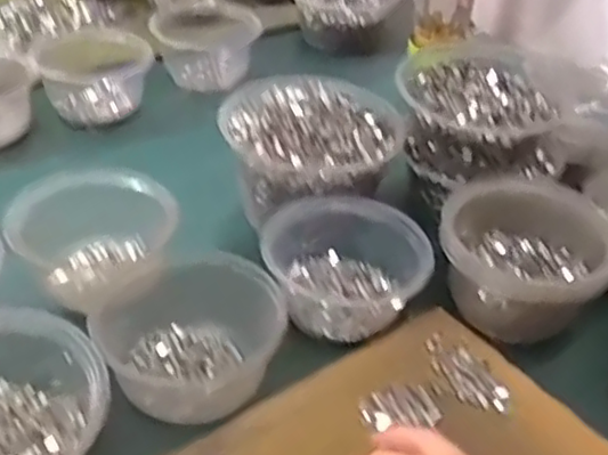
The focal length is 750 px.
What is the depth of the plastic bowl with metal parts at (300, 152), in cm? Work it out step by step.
Edges: (237, 167), (403, 120)
Physical span ≈ 14.2 cm
Apparent span = sqrt((403 - 237)^2 + (167 - 120)^2) = 173 px
Depth = focal length * physical span / apparent span = 750 * 14.2 / 173 = 61.6 cm
